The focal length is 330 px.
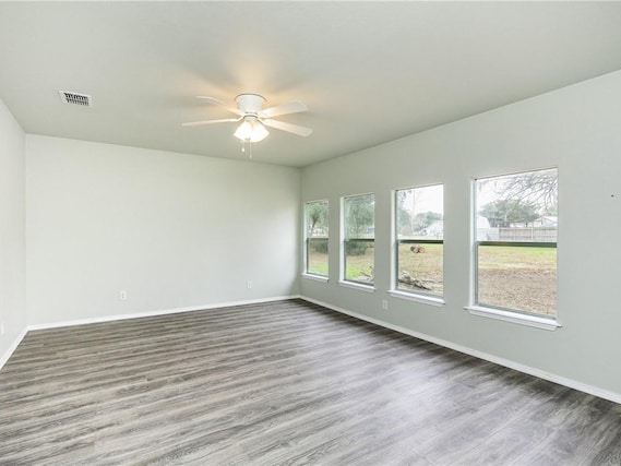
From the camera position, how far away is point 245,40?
2198 millimetres

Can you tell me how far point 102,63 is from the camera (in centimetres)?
246

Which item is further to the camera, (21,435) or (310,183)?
(310,183)

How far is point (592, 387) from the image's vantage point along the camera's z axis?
9.30 feet

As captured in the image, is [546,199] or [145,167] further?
[145,167]

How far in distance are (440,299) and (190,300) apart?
387cm

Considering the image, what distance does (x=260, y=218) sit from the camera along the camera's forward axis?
6164 mm

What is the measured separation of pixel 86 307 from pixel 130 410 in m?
2.95

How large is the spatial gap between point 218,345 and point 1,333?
6.94 feet

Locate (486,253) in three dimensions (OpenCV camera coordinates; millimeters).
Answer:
(1913, 228, 3664)

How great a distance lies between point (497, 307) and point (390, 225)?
1.69 m

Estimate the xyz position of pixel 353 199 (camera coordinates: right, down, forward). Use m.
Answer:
(0.70, -0.56, 5.51)

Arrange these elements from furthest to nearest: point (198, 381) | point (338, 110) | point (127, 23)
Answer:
point (338, 110), point (198, 381), point (127, 23)

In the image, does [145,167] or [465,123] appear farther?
[145,167]

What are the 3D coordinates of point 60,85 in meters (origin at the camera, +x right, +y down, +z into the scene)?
(-2.22, -1.31, 2.81)

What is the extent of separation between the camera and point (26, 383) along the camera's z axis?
2.77 meters

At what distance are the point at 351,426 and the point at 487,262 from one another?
7.76ft

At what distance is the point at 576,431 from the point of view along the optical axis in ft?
7.56

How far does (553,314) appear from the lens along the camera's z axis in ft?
10.3

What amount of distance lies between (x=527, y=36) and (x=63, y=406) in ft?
13.9

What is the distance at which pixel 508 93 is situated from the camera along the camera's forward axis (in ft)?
10.2

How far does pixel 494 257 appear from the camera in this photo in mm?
3584

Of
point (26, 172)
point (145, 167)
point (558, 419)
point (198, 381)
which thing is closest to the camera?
point (558, 419)
